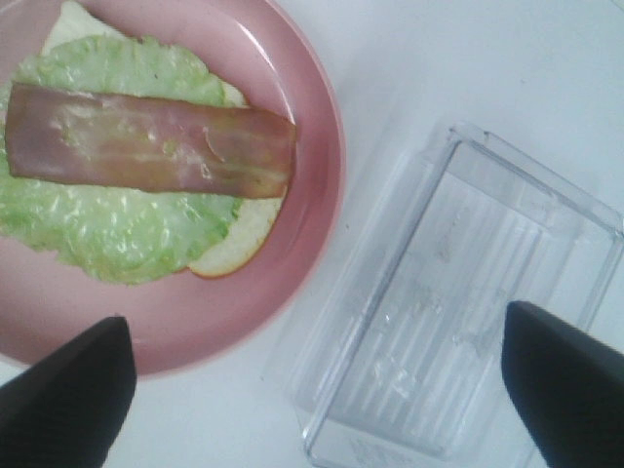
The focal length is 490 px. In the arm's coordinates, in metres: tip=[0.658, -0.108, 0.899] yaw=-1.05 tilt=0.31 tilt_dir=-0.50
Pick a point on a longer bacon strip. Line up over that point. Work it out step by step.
Longer bacon strip: at (65, 136)
Going straight down, the gripper lands at: (234, 224)
Error right in the image ≈ -0.073 m
Error up in the image ≈ 0.045 m
Image right, in the arm's axes = (cos(yaw), sin(yaw)) = (cos(-1.05), sin(-1.05)) = (0.498, -0.867)
Image up, in the arm's axes = (-sin(yaw), cos(yaw)) = (0.867, 0.498)
Move = error right · image right + error up · image up = -0.073 · (0.498, -0.867) + 0.045 · (0.867, 0.498) = (0.003, 0.086) m
Target = tip + move = (0.658, -0.108) + (0.003, 0.086) = (0.661, -0.022) m
Distance to move = √(0.003² + 0.086²) = 0.086 m
Already lined up (within 0.02 m)? 0.086 ≥ 0.02, so no
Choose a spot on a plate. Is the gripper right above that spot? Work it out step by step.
Plate: at (185, 317)
Going straight down, the gripper lands at: (234, 224)
Error right in the image ≈ -0.026 m
Error up in the image ≈ -0.051 m
Image right, in the arm's axes = (cos(yaw), sin(yaw)) = (cos(-1.05), sin(-1.05)) = (0.498, -0.867)
Image up, in the arm's axes = (-sin(yaw), cos(yaw)) = (0.867, 0.498)
Move = error right · image right + error up · image up = -0.026 · (0.498, -0.867) + (-0.051) · (0.867, 0.498) = (-0.057, -0.003) m
Target = tip + move = (0.658, -0.108) + (-0.057, -0.003) = (0.601, -0.111) m
Distance to move = √((-0.057)² + (-0.003)²) = 0.057 m
Lined up (within 0.02 m)? 0.057 ≥ 0.02, so no
